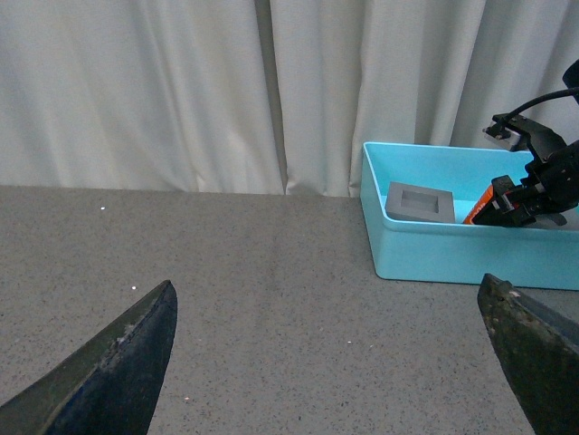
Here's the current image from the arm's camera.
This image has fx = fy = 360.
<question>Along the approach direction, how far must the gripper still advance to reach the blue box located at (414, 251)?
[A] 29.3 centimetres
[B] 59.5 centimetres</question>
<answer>A</answer>
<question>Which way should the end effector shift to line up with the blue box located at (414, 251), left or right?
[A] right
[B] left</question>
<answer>A</answer>
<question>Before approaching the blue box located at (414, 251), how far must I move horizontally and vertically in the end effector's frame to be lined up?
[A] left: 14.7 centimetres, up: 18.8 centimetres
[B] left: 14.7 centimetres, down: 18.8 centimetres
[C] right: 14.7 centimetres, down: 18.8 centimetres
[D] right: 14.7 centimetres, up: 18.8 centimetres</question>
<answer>C</answer>
